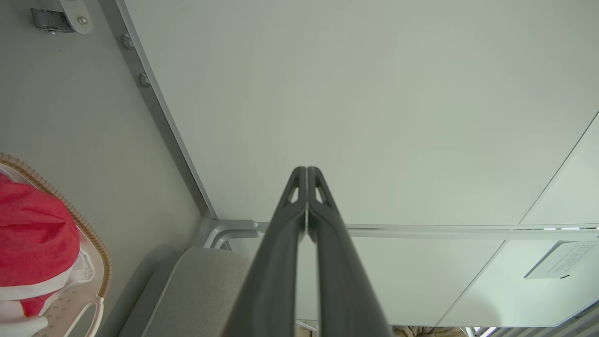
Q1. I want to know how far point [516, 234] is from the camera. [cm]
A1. 73.4 centimeters

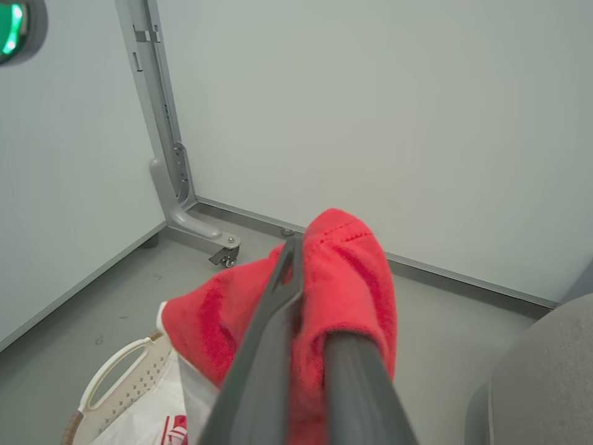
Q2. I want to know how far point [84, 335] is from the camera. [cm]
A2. 60.8 centimeters

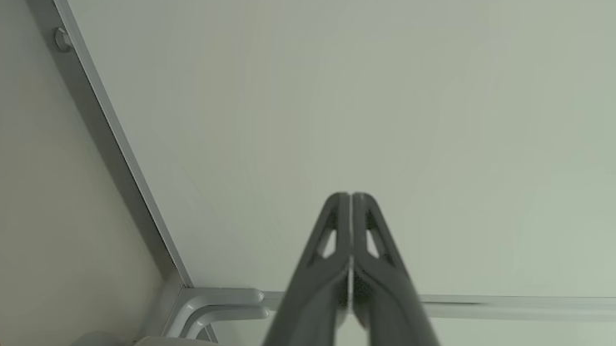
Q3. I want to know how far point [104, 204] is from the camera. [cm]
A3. 75.3 centimeters

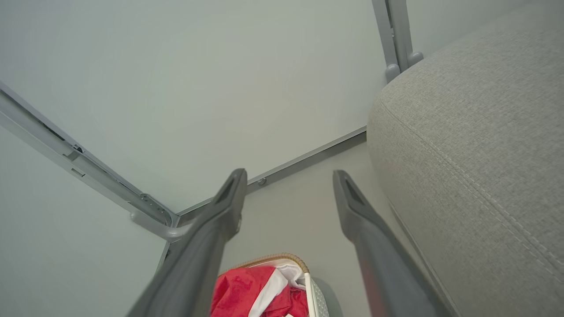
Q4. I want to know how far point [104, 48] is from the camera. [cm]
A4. 51.4 centimeters

